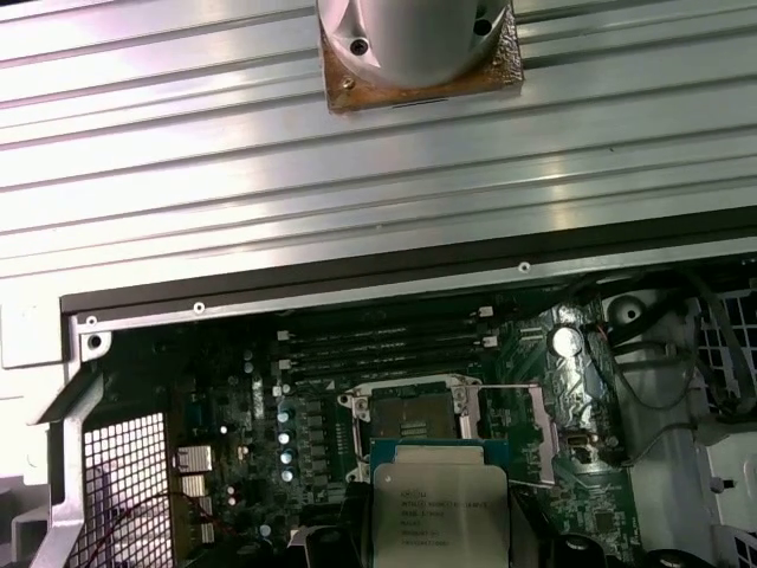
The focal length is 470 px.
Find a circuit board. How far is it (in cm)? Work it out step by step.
Position in the image: (264, 381)
Edge pixels: (174, 447), (619, 423)
Size in the image = sqrt((619 - 174)^2 + (447 - 423)^2) = 446 px
Real size: about 30.6 cm
Depth = focal length * real size / size in the image = 470 * 30.6 / 446 = 32.2 cm
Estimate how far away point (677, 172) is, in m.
0.363
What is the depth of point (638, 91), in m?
0.370
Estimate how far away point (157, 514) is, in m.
0.297
